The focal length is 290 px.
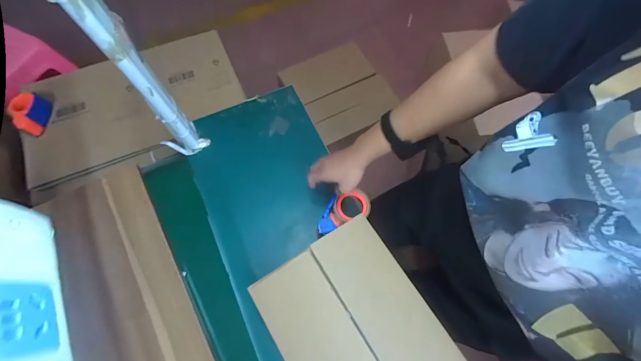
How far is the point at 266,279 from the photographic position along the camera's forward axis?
494 millimetres

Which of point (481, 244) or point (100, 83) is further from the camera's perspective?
point (100, 83)

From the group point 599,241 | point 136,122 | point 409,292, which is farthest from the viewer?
point 136,122

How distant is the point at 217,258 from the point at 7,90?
1.037 meters

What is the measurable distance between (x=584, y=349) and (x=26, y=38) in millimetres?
1747

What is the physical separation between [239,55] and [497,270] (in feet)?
6.571

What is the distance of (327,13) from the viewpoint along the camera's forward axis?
1907mm

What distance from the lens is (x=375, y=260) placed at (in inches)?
20.60

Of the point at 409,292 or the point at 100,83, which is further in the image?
the point at 100,83

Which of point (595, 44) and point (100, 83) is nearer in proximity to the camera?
point (595, 44)

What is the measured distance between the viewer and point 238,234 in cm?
69.9

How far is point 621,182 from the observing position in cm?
21.5

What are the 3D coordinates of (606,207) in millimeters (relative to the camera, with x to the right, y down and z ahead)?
(224, 21, 230)

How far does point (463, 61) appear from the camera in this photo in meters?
0.374

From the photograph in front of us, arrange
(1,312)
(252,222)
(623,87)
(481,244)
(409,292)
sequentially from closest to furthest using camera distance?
(1,312), (623,87), (481,244), (409,292), (252,222)

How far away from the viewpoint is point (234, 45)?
1903mm

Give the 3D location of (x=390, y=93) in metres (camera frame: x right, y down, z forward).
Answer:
(0.348, -0.433, 1.465)

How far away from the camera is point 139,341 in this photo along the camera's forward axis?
2.017 ft

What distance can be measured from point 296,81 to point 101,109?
772 millimetres

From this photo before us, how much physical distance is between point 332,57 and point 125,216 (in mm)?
1104

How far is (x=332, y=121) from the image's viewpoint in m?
1.391

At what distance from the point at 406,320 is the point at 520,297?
208 mm

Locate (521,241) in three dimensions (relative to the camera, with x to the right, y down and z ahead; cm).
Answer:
(21.4, 6.5, 31.3)
